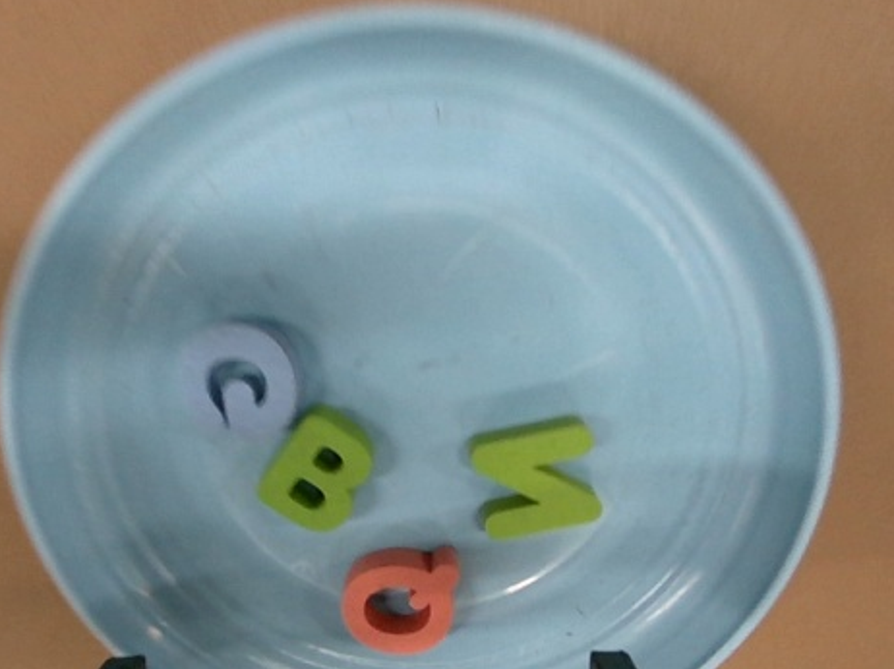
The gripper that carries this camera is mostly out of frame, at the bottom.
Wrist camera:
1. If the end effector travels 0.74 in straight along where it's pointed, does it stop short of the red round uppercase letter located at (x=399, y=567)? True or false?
true
